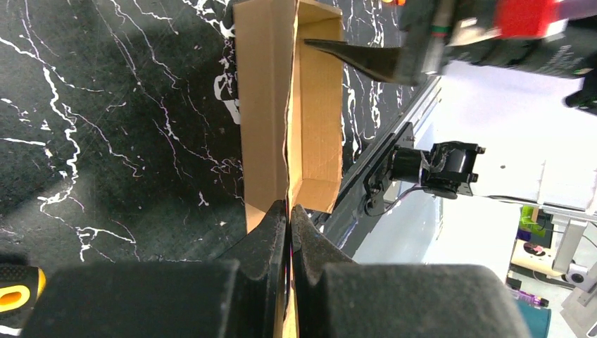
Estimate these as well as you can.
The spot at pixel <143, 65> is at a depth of 8.2 inches.
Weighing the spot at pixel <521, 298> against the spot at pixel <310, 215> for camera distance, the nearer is the spot at pixel <310, 215>.
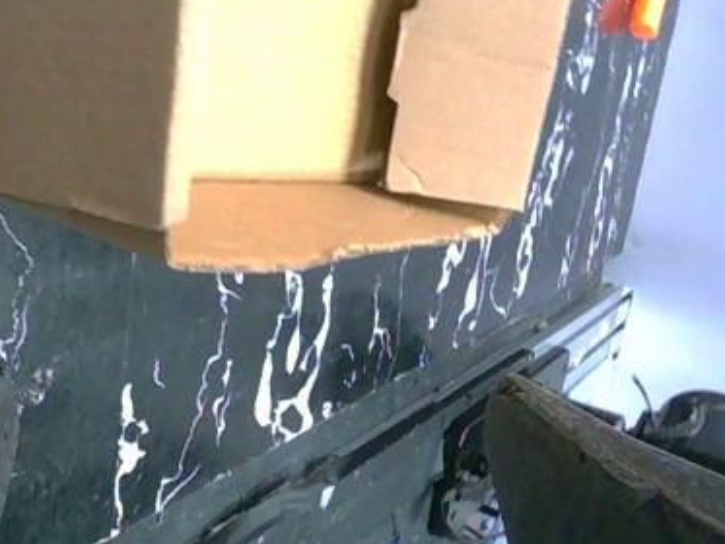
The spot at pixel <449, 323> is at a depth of 16.3 inches.
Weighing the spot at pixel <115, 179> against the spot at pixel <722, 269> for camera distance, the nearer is the spot at pixel <115, 179>.
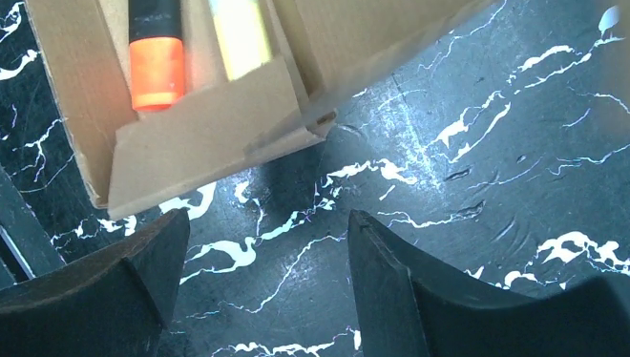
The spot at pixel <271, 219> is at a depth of 9.4 inches.
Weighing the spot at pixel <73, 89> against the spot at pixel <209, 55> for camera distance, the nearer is the spot at pixel <73, 89>.
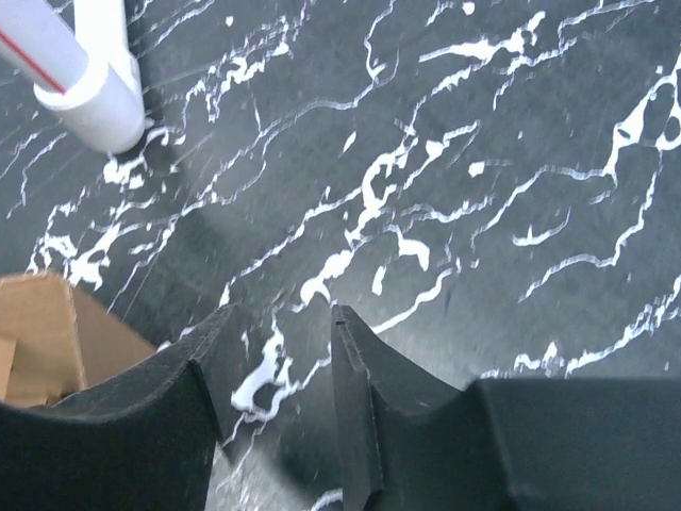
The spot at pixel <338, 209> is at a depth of 8.4 inches.
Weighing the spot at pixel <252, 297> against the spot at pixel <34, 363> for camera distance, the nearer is the spot at pixel <34, 363>.
